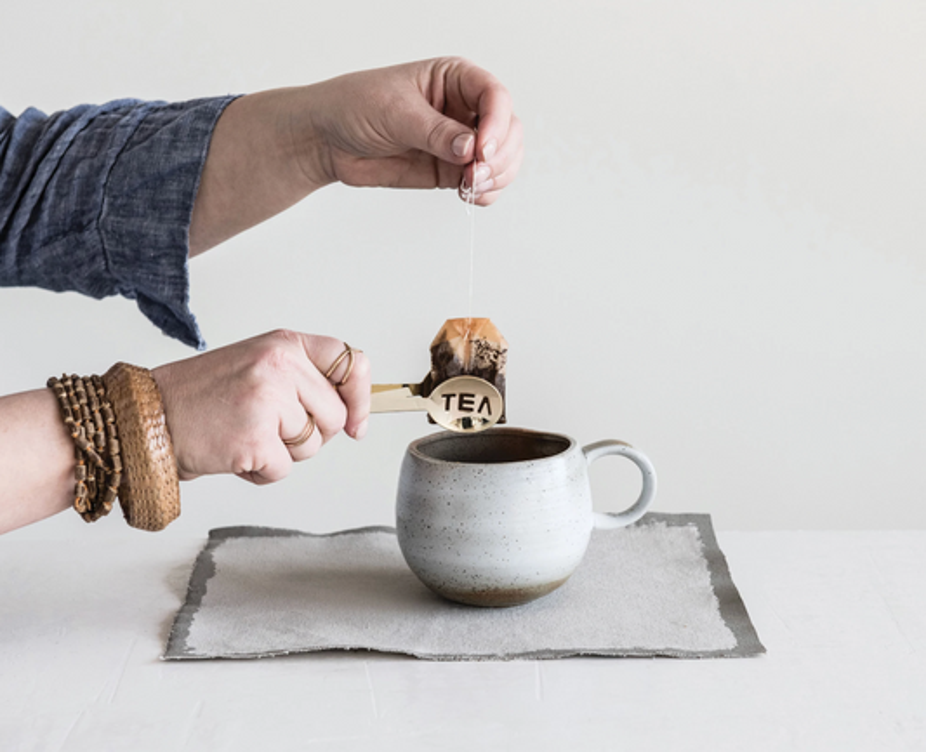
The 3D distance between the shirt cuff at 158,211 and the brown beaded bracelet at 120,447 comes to 0.266 metres.
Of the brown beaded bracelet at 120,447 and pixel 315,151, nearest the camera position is the brown beaded bracelet at 120,447.
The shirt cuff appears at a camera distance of 1.064 metres.
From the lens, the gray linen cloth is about 0.937 metres away.
